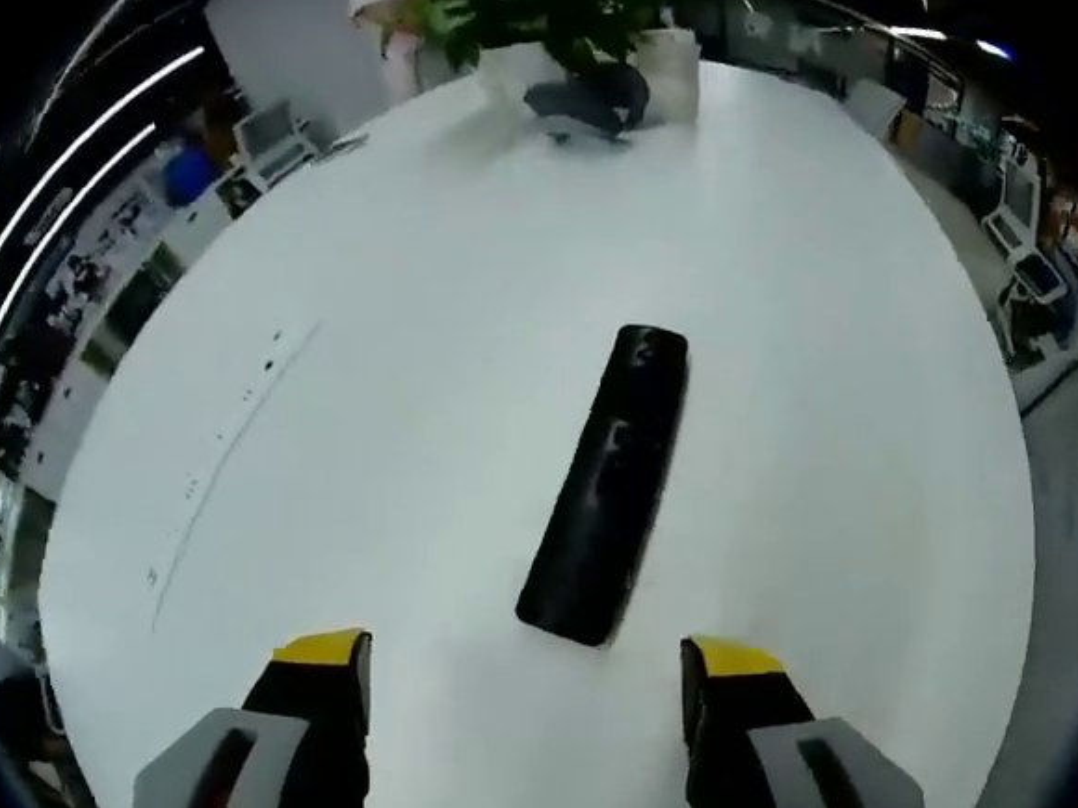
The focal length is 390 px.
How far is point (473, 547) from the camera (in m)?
0.173
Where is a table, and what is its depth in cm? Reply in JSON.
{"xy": [381, 299], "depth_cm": 26.7}
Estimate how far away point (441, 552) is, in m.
0.174
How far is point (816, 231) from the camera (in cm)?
23.9
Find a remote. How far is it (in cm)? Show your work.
Location: (608, 483)
Edges: (571, 467), (659, 500)
Span in pixels = sqrt((659 - 571)**2 + (500 - 467)**2) = 94 px
Real span ~ 4.1 cm
Distance = focal length * real span / span in pixels = 390 * 4.1 / 94 = 17.0 cm
